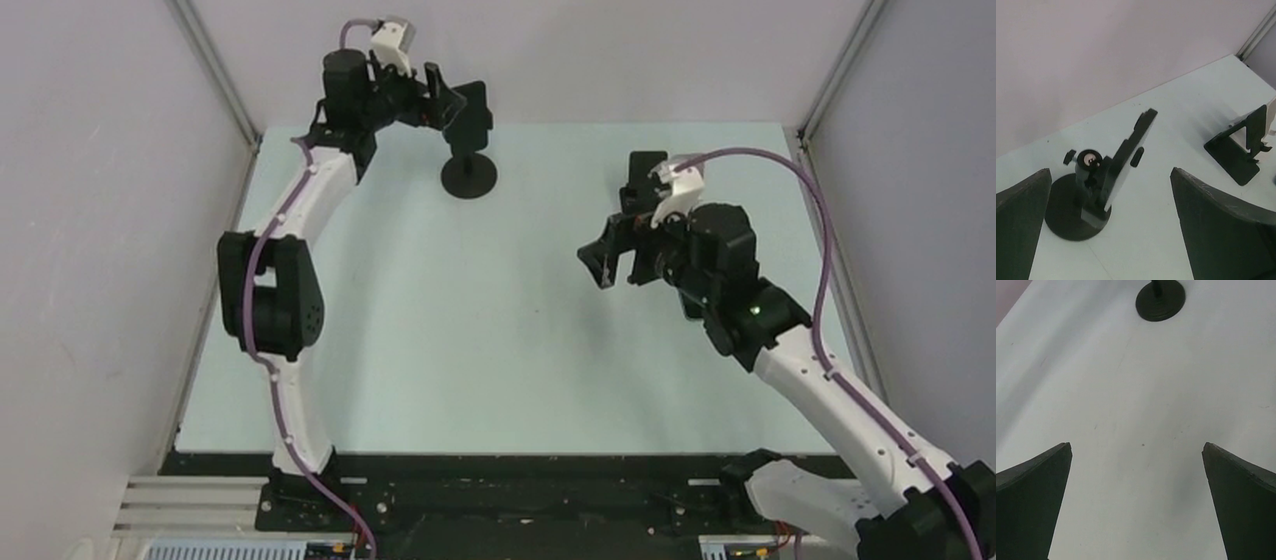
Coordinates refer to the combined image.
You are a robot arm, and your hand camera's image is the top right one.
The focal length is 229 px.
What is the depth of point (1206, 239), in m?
0.095
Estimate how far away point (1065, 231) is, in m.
0.350
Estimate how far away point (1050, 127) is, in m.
0.427
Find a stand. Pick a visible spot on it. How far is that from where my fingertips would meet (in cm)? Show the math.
Where the fingertips would meet: at (1110, 168), depth ≈ 14.9 cm
Stand: at (1073, 205), depth ≈ 36.5 cm
Forward = object depth − fingertip depth = 36.5 − 14.9 = 21.6 cm
Right of the fingertips ≈ -6.2 cm
Down from the fingertips ≈ 8.5 cm
Total distance = √(forward² + right² + down²) = √(21.6² + (-6.2)² + 8.5²) = 24.0 cm
